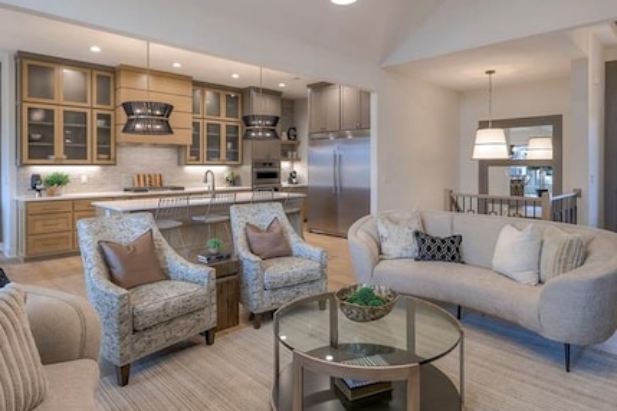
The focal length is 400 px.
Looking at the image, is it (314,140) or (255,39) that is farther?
(314,140)

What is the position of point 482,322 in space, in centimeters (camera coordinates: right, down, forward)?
(148, 97, 345)

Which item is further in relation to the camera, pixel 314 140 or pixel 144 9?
pixel 314 140

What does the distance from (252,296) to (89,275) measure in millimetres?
1217

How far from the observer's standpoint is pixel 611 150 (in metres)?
6.12

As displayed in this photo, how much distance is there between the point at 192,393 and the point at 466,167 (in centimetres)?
661

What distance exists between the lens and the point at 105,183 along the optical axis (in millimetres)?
6637

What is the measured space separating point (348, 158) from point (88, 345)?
219 inches

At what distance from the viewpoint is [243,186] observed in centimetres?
830

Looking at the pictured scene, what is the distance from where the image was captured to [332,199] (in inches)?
291

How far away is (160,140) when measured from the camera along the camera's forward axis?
6742 millimetres

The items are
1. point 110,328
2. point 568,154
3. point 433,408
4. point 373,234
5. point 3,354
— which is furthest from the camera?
point 568,154

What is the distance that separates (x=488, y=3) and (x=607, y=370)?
3.94 metres

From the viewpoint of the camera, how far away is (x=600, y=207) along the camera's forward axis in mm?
5985

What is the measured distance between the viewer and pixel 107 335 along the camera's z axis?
2622mm

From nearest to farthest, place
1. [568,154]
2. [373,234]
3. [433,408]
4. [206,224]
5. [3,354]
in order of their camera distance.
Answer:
[3,354] < [433,408] < [373,234] < [206,224] < [568,154]

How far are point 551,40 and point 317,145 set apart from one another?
13.7 ft

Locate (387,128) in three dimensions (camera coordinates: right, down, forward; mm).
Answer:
(1196, -1178, 5902)

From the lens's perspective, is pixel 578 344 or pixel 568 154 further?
pixel 568 154

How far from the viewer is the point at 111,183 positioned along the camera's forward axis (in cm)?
669

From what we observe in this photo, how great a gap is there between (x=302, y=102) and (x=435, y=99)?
10.5 ft

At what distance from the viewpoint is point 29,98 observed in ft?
18.3

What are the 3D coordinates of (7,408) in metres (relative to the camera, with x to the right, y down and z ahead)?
(-0.98, 0.65, 1.39)
